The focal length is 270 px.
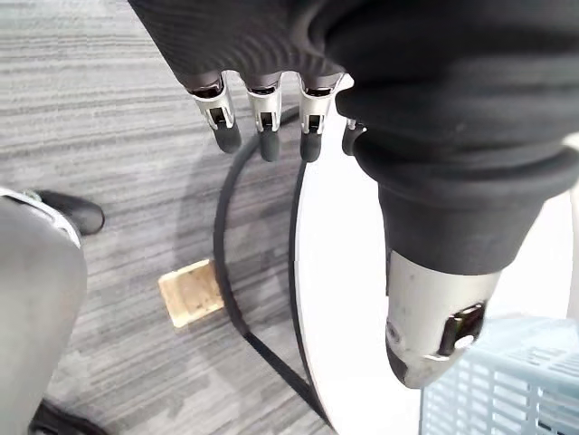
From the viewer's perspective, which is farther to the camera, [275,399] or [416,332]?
[275,399]

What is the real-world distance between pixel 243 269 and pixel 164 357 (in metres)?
0.230

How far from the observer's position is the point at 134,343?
1.730 ft

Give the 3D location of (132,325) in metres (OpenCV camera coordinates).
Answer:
(-0.314, 0.190, 0.525)

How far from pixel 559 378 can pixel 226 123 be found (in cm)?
33.3

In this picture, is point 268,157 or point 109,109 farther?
point 109,109

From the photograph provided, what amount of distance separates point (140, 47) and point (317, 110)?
1.839 ft

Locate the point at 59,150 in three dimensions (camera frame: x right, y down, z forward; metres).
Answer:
(-0.407, -0.128, 0.468)

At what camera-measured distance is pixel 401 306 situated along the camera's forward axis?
7.9 cm

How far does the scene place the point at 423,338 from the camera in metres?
0.078

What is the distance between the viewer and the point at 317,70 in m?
0.096

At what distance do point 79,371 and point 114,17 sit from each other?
0.647 m

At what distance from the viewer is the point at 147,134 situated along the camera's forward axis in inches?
20.81

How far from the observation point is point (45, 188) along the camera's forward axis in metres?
0.459

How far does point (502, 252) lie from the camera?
0.204 ft

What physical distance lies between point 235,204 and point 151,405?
0.437 m

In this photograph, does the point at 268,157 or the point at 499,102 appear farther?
the point at 268,157

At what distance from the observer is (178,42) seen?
0.083m

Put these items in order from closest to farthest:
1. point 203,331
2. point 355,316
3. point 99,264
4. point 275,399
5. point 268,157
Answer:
1. point 268,157
2. point 355,316
3. point 99,264
4. point 203,331
5. point 275,399

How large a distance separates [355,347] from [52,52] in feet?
2.185

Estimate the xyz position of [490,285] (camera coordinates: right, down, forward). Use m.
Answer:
(0.049, 0.015, 0.069)

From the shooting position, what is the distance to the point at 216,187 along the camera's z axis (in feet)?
1.922

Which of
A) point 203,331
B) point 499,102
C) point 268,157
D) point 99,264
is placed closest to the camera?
point 499,102
